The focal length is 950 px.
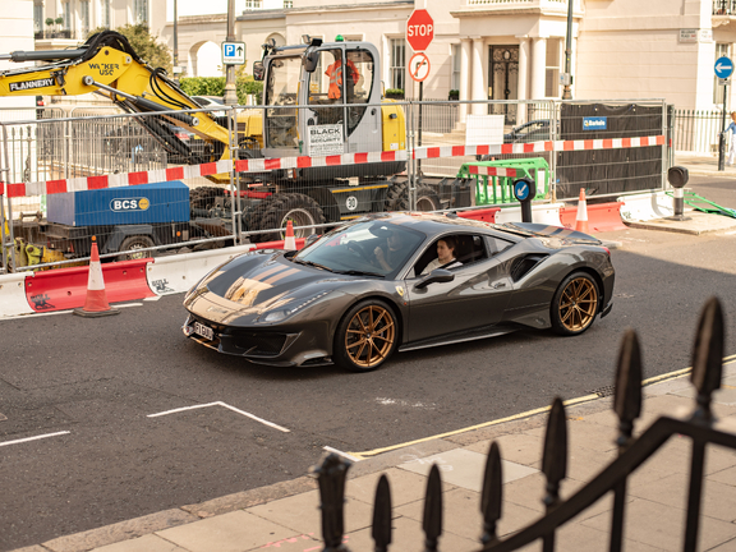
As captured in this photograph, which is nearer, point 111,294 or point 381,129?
point 111,294

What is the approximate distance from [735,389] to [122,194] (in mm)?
7678

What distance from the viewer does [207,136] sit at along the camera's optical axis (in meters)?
14.7

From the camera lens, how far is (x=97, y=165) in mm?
12142

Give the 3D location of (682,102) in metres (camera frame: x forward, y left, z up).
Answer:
(37.21, -12.36, 6.80)

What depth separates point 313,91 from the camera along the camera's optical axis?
1508cm

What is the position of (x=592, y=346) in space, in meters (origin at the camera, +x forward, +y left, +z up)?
(9.48, -2.24, -0.71)

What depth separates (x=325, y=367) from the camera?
28.4 feet

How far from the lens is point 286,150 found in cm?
1507

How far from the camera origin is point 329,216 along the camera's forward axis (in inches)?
581

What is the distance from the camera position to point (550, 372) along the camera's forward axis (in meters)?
8.56

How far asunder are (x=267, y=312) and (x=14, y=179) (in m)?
5.58

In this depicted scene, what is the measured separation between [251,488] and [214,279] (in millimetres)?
3499

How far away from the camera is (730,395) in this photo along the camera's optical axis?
7477 mm

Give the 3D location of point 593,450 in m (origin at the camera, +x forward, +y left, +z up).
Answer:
(6.12, -1.46, -1.13)

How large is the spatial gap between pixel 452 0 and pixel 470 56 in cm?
364

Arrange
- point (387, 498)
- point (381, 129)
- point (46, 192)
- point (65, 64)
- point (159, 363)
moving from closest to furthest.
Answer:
point (387, 498)
point (159, 363)
point (46, 192)
point (65, 64)
point (381, 129)

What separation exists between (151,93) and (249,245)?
3243mm

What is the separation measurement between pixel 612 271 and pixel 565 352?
4.18ft

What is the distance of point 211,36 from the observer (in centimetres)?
5934

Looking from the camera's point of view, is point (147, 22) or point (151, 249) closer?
point (151, 249)

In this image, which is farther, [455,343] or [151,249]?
[151,249]

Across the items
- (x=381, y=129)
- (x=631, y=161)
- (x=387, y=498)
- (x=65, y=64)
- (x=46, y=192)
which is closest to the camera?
(x=387, y=498)
